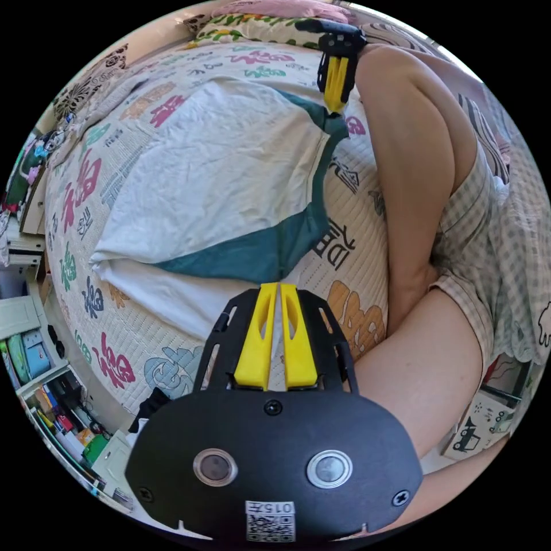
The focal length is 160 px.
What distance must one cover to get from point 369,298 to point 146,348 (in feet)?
1.51

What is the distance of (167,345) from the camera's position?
0.799 ft

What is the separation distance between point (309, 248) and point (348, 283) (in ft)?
0.32

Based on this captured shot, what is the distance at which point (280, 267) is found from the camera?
25.5 centimetres

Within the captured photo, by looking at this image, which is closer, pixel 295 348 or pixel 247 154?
pixel 295 348

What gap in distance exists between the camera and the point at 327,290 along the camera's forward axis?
275 millimetres

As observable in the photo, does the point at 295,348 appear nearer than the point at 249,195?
Yes

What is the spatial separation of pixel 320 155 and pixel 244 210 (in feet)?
0.62

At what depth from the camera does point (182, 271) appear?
234 mm

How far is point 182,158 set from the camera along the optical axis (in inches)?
8.68

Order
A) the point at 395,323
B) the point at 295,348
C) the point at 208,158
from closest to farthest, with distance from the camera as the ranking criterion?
the point at 295,348, the point at 208,158, the point at 395,323

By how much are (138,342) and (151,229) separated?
0.22 meters

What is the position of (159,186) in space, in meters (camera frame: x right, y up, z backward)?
(-0.216, 0.173, -0.218)

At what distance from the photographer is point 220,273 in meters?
0.24

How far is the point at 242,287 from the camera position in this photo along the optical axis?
0.816 ft

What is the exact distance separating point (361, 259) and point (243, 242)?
218 millimetres

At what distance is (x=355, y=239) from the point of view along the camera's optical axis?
277mm

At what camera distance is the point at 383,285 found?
0.30 meters

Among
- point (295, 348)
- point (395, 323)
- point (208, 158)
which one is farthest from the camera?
point (395, 323)

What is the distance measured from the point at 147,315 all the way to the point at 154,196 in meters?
0.22

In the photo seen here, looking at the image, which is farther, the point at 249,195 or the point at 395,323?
the point at 395,323

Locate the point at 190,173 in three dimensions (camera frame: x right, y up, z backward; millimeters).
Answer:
(-155, 189, -224)

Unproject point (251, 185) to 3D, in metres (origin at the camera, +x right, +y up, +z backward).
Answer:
(-0.043, 0.159, -0.242)
